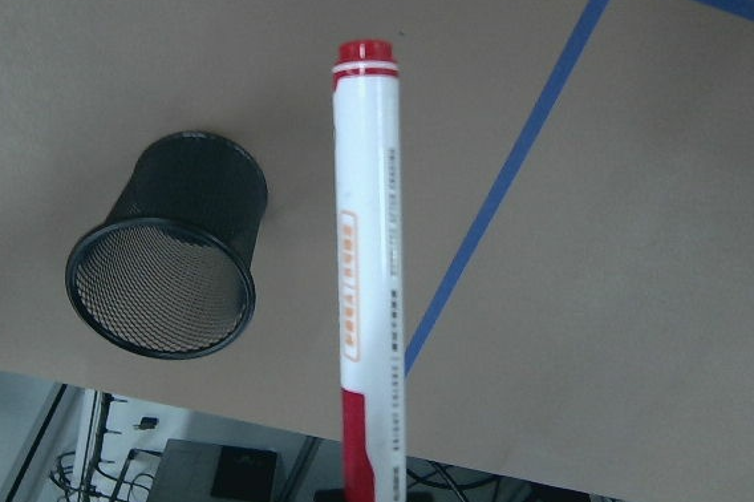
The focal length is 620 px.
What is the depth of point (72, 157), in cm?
37.8
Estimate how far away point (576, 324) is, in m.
0.44
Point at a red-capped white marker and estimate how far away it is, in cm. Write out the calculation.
Pixel: (365, 100)
Endpoints: (338, 276), (400, 275)
Size in pixels = √((400 - 338)² + (276 - 275)²) = 62 px
Physical size ≈ 1.3 cm
Distance from the camera = focal length · physical size / size in pixels = 620 · 1.3 / 62 = 13.0 cm
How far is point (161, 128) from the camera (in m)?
0.37
